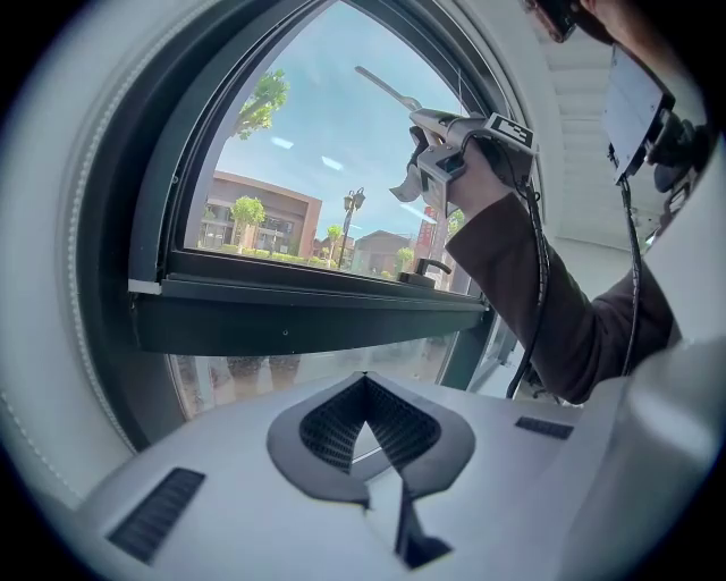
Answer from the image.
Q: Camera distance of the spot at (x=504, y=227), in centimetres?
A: The camera is 13.9 cm from the spot at (x=504, y=227).
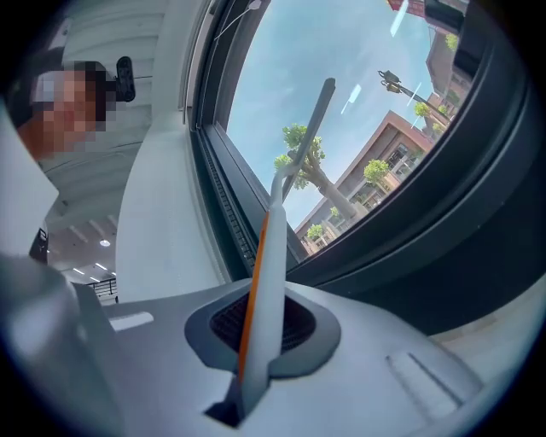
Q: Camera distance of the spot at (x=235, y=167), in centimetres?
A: The camera is 38.3 cm from the spot at (x=235, y=167).
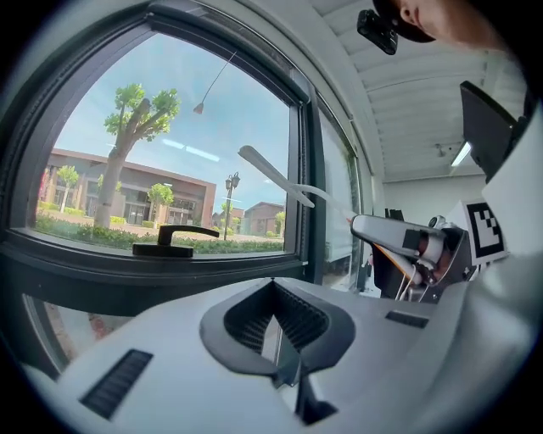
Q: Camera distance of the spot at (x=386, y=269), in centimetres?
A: The camera is 13.2 cm from the spot at (x=386, y=269).
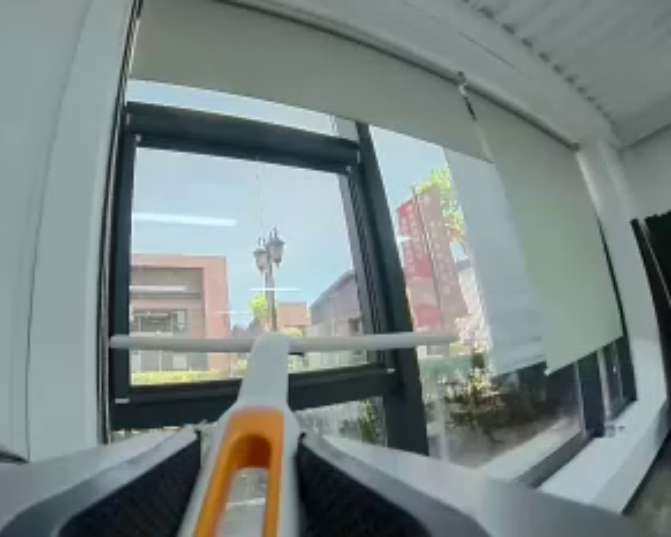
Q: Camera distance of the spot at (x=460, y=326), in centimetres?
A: The camera is 150.4 cm from the spot at (x=460, y=326).
